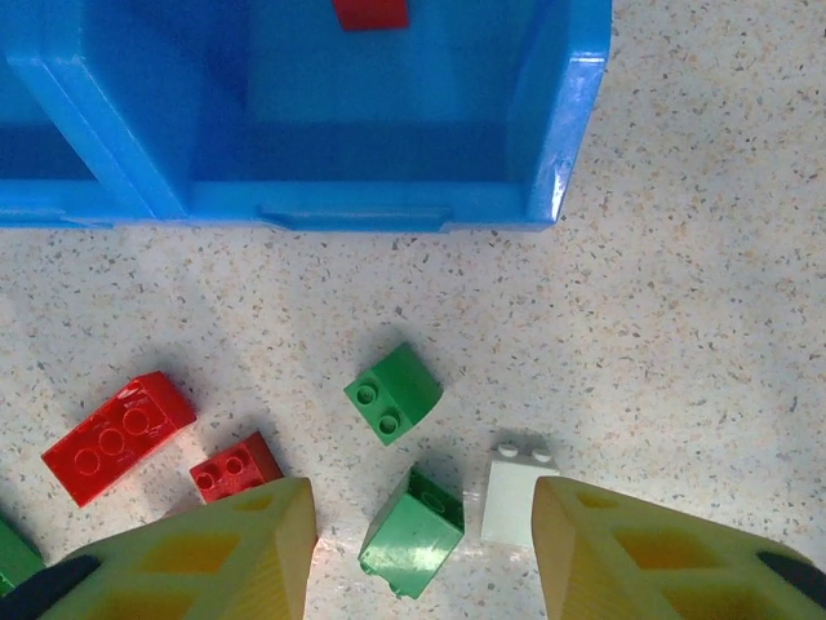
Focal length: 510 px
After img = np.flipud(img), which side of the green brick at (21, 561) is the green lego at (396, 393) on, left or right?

right

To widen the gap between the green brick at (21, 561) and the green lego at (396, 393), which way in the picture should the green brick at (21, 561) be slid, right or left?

left

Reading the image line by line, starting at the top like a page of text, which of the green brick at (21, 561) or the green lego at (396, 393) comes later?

the green brick

